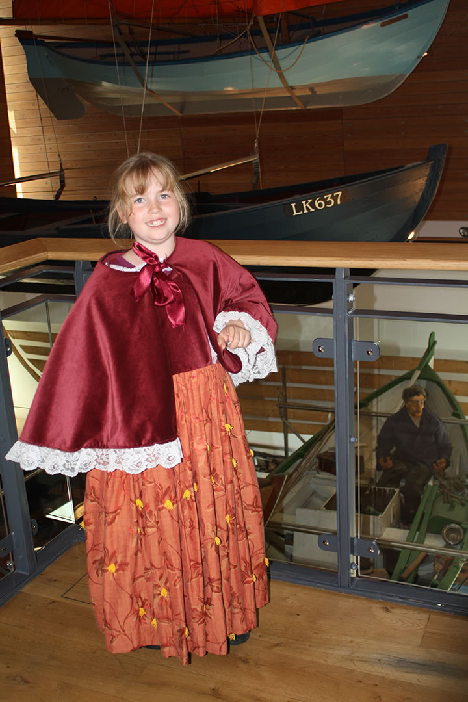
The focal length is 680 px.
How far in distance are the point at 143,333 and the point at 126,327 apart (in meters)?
0.03

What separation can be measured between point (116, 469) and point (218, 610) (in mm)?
387

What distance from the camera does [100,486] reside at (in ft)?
4.66

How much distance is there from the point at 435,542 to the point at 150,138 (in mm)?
6254

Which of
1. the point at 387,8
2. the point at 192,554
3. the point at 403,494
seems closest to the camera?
the point at 192,554

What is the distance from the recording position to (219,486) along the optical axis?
142 centimetres

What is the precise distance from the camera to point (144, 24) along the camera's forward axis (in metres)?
5.96

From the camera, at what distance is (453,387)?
1.62 meters

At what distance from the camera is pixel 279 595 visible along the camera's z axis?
1.69 m

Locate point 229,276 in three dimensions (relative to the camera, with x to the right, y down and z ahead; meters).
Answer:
(-0.01, -0.16, 1.42)

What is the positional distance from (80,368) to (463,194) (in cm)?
572

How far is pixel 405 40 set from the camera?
5543 mm

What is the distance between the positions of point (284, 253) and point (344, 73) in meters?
4.82

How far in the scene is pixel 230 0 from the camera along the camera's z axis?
5.38m

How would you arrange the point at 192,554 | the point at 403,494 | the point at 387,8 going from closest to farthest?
the point at 192,554 → the point at 403,494 → the point at 387,8

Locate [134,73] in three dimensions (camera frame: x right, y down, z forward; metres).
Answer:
(-0.91, -2.56, 6.23)

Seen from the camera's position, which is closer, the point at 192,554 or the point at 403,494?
the point at 192,554

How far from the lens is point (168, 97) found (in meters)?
6.30

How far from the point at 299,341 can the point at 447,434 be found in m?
0.43

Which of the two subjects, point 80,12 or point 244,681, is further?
point 80,12

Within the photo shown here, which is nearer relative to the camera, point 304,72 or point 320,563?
point 320,563

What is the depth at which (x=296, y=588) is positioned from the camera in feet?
5.62

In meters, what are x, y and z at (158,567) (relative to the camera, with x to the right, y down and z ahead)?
(-0.16, 0.45, 1.39)
